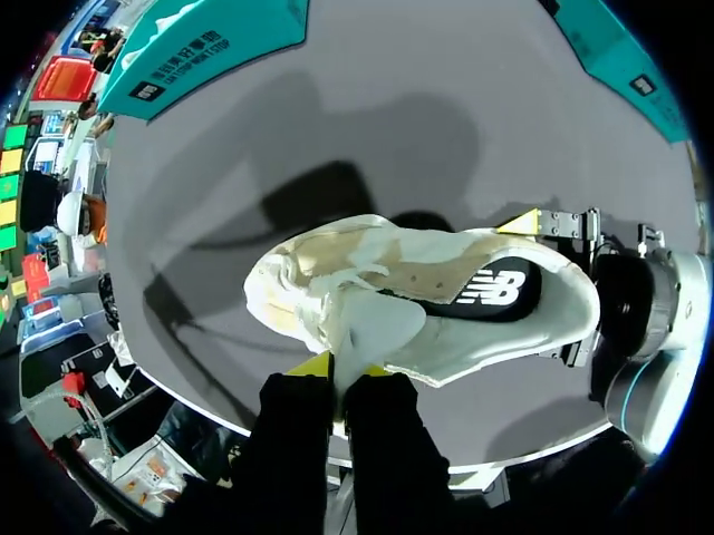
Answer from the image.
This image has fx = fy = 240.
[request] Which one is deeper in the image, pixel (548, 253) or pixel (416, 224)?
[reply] pixel (416, 224)
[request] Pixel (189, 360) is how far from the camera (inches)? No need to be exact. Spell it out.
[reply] thirteen inches
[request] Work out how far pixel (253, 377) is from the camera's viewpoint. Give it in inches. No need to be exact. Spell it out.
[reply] twelve inches
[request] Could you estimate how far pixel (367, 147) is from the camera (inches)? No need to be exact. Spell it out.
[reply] eight inches
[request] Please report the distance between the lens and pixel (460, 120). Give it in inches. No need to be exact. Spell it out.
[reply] seven inches
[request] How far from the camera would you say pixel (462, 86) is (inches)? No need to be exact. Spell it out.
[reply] seven inches
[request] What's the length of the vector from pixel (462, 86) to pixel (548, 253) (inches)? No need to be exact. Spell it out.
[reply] seven inches
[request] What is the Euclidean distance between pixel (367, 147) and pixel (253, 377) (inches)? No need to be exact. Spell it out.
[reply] thirteen inches
